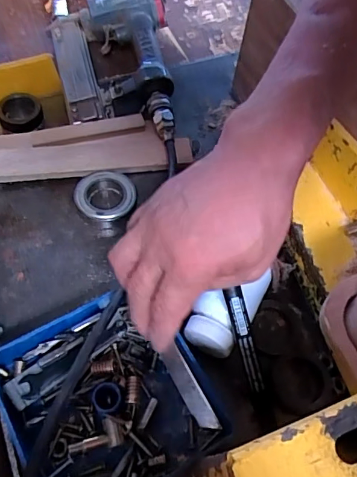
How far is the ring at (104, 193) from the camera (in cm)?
43.3
